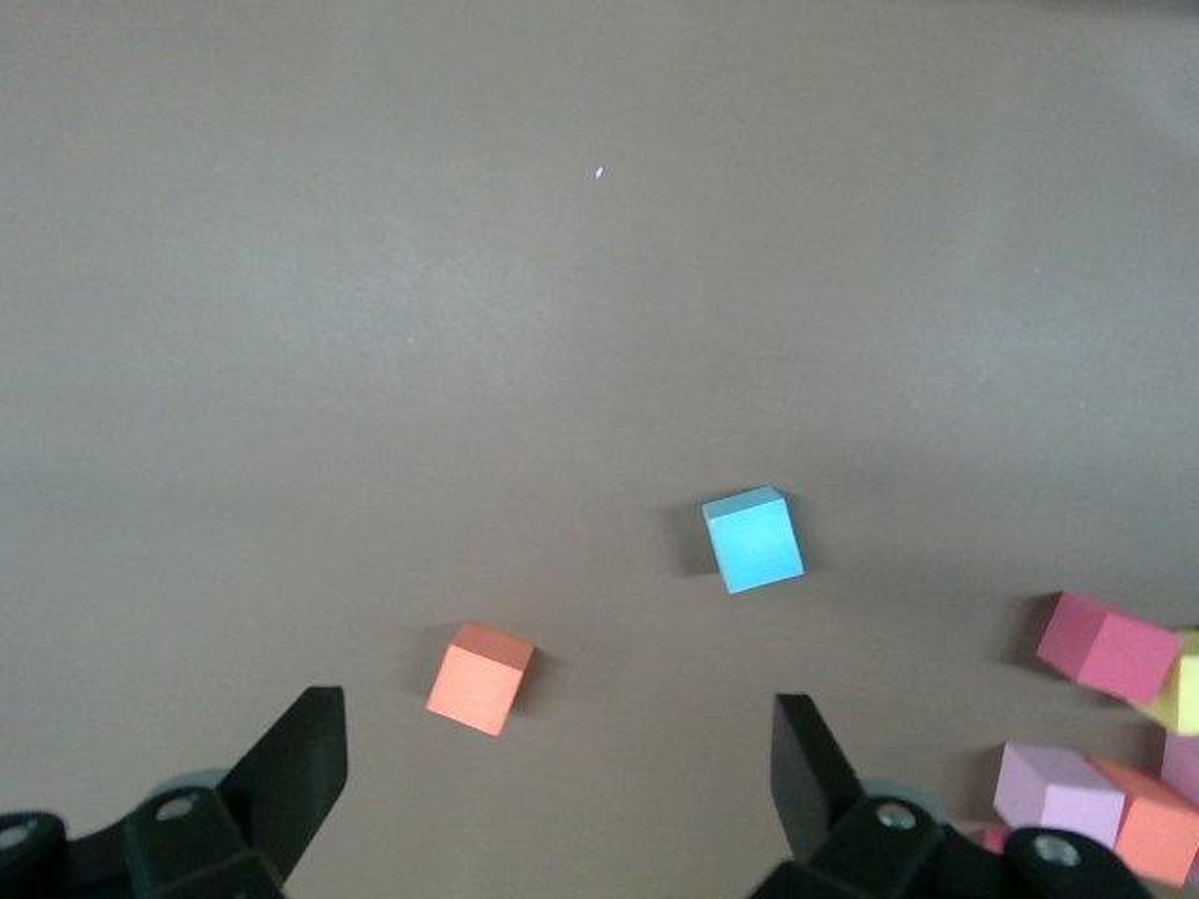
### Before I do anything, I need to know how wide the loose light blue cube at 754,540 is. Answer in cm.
roughly 6.5 cm

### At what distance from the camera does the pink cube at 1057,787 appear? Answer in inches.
roughly 22.1 in

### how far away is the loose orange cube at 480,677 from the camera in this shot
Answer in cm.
roughly 57.9 cm

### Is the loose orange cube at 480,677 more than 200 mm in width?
no

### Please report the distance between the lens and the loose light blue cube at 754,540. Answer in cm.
roughly 55.2 cm

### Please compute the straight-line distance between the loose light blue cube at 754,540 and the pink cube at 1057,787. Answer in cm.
roughly 31.0 cm

